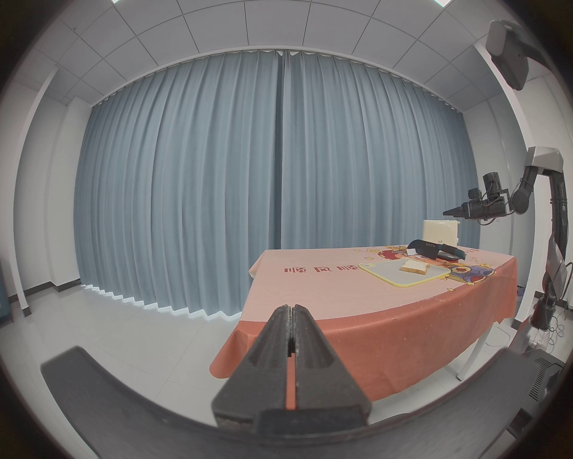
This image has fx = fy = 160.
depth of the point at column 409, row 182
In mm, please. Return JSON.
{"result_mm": 1312}
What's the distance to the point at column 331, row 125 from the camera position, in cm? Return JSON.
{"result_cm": 123.4}
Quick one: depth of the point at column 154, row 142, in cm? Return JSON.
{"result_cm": 111.3}
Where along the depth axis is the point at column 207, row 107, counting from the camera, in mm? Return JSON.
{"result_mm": 1127}
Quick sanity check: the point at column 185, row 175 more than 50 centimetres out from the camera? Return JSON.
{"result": true}
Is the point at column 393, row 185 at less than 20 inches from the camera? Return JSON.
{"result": false}
